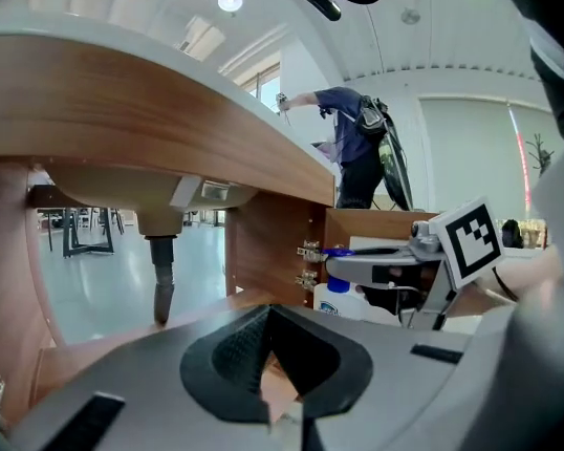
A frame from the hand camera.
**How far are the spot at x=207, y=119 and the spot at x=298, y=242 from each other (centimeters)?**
About 33.5 cm.

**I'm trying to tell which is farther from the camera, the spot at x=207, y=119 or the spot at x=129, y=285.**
The spot at x=129, y=285.

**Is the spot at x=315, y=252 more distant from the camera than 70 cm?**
No.

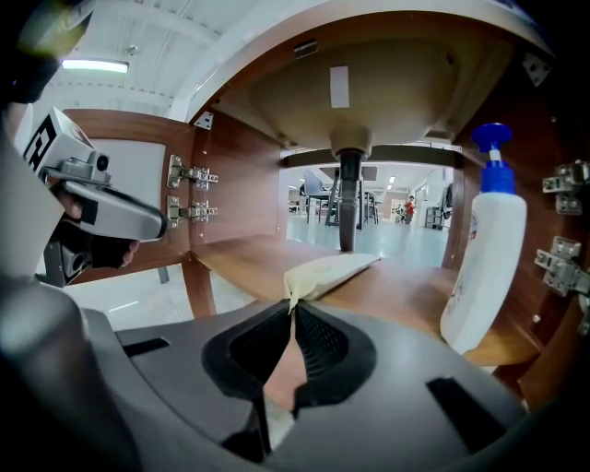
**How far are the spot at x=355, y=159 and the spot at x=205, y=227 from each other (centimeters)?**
About 33.7 cm.

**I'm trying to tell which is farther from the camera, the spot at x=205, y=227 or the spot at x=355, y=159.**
The spot at x=205, y=227.

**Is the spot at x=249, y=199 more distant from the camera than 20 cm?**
Yes.

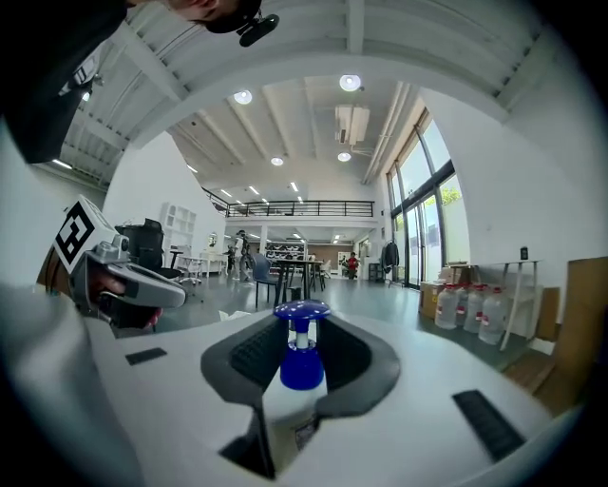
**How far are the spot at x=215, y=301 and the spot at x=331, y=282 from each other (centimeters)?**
About 373.4 cm.

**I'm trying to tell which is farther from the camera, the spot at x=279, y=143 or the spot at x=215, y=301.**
The spot at x=279, y=143.

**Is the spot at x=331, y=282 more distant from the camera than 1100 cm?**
No.

